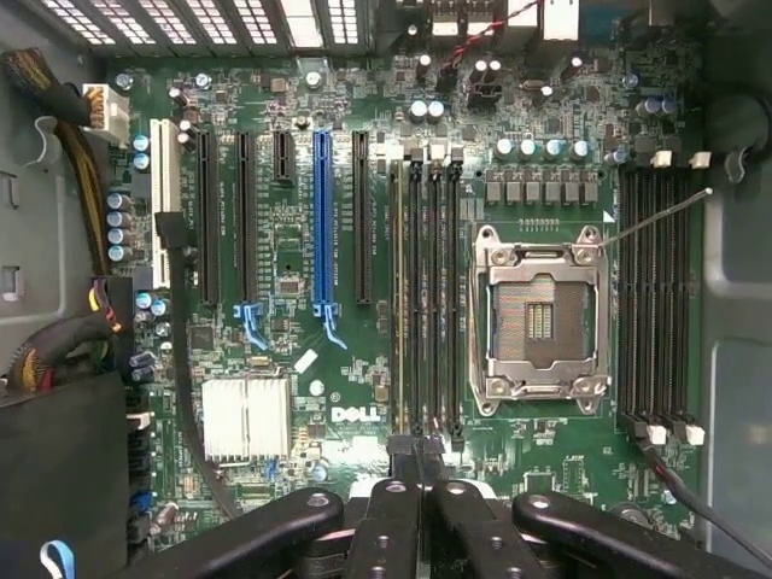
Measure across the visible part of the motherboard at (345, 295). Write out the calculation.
Actual size: about 30.5 cm
Endpoints: (136, 301), (698, 287)
Size in the image = sqrt((698 - 136)^2 + (301 - 287)^2) = 562 px
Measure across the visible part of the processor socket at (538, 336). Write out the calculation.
Actual size: about 8.4 cm
Endpoints: (538, 244), (538, 399)
Size in the image = 399 - 244 = 155 px
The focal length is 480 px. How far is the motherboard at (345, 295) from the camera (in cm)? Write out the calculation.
Distance = focal length * actual size / size in the image = 480 * 30.5 / 562 = 26.0 cm
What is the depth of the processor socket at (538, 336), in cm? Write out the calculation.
Distance = focal length * actual size / size in the image = 480 * 8.4 / 155 = 26.0 cm
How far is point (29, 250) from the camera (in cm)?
20.7
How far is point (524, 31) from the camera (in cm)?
23.3
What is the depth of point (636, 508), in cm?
26.4
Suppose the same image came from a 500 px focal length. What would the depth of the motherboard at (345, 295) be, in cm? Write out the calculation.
Distance = focal length * actual size / size in the image = 500 * 30.5 / 562 = 27.1 cm
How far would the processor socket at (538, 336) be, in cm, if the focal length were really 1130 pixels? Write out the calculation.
Distance = focal length * actual size / size in the image = 1130 * 8.4 / 155 = 61.2 cm
